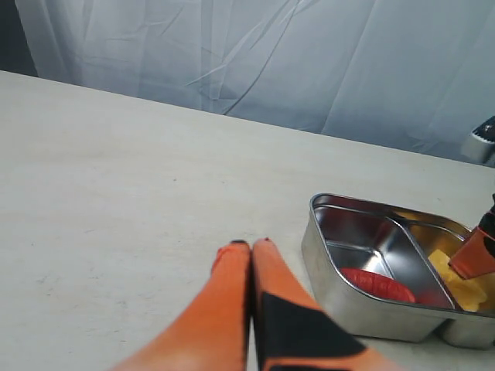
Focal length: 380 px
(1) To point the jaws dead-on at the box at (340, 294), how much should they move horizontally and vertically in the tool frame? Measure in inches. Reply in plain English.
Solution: Just 3.1 in right and 5.7 in down.
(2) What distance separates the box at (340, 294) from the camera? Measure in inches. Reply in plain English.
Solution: It's 13.0 in away.
